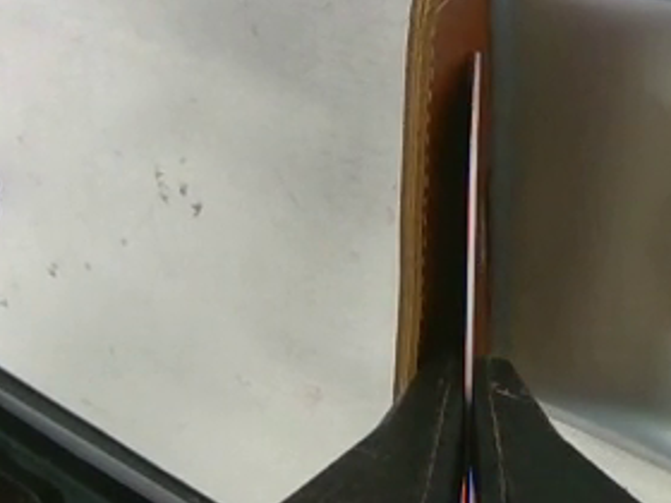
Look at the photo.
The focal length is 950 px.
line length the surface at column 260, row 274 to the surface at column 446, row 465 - 19.0 centimetres
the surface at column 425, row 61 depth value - 13.4 centimetres
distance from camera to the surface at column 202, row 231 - 30.0 centimetres
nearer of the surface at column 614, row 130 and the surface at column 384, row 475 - The surface at column 384, row 475
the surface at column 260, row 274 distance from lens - 28.7 centimetres
